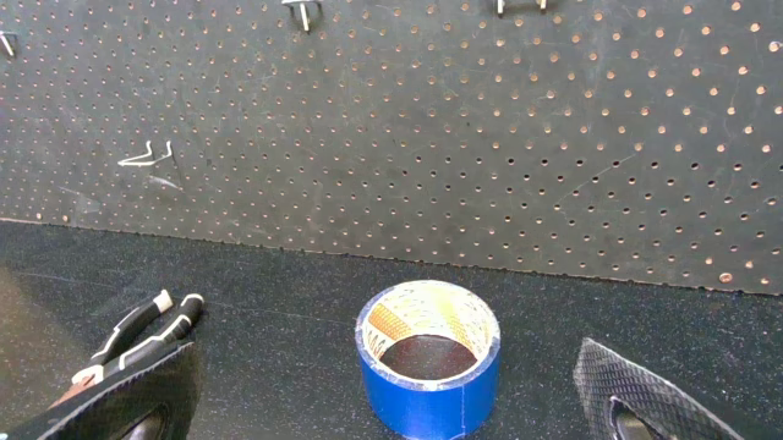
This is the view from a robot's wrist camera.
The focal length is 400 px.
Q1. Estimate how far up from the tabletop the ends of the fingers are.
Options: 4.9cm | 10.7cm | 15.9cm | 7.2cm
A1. 15.9cm

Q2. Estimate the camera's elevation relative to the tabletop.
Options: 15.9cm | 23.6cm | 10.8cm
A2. 23.6cm

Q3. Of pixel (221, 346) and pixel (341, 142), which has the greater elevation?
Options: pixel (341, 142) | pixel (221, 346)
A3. pixel (341, 142)

